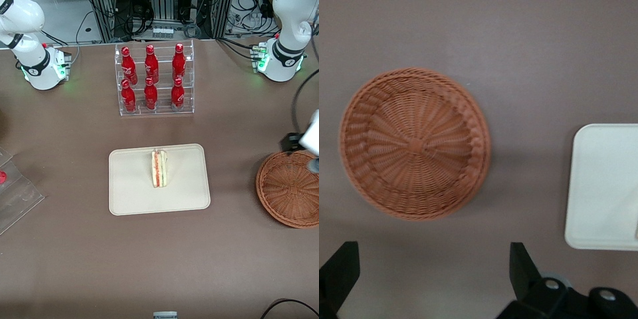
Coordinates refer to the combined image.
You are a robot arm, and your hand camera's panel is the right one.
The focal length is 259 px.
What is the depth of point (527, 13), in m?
0.469
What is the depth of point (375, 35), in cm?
50.3
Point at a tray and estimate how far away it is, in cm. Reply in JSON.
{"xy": [610, 186], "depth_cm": 52.1}
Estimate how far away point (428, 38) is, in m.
0.494
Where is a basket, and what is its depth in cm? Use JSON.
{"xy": [415, 143], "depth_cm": 53.2}
